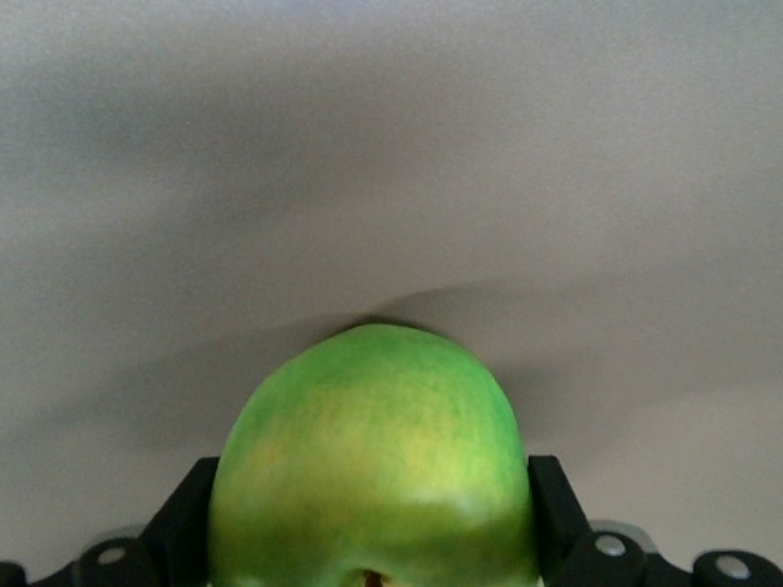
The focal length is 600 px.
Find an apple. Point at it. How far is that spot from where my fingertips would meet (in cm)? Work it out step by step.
Where the fingertips would meet: at (378, 475), depth: about 16.4 cm
Apple: at (372, 498), depth: about 11.7 cm
Forward = object depth - fingertip depth = 11.7 - 16.4 = -4.7 cm
Right of the fingertips: about 0.2 cm
Down from the fingertips: about -1.2 cm
Distance = sqrt(forward^2 + right^2 + down^2) = sqrt((-4.7)^2 + 0.2^2 + (-1.2)^2) = 4.9 cm
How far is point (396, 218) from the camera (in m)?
0.156
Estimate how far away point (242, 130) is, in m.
0.144
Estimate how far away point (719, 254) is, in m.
0.165
